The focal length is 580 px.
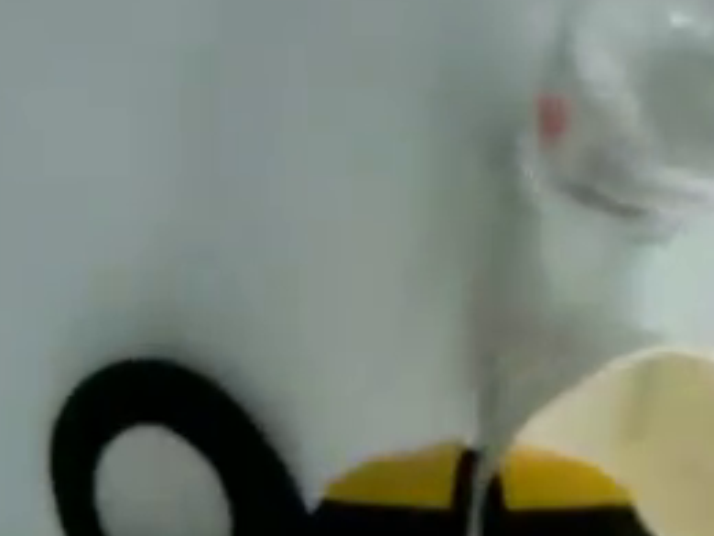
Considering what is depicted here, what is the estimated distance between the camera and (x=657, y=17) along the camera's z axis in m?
0.06

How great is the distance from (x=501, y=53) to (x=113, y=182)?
145 mm

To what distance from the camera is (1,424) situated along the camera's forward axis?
20.8 cm

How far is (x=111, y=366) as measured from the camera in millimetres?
194

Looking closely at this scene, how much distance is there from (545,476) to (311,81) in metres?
0.14

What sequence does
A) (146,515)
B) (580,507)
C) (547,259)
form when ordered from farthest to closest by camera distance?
(146,515), (547,259), (580,507)

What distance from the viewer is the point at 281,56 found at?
19.1 cm

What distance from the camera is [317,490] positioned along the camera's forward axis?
0.599 ft

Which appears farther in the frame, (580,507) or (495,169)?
(495,169)

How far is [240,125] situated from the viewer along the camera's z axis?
192 millimetres

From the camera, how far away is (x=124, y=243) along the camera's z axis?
19.8 centimetres

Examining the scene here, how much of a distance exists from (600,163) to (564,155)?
0.01 m

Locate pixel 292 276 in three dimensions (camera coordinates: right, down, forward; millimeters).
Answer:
(-21, 3, 186)

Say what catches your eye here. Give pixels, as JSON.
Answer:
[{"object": "cup", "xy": [687, 465]}, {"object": "cable", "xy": [152, 465]}]

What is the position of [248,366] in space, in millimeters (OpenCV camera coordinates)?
(-36, 33, 188)

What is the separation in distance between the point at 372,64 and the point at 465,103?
34 millimetres

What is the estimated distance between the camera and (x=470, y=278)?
0.18 metres

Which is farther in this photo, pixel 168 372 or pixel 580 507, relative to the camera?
pixel 168 372
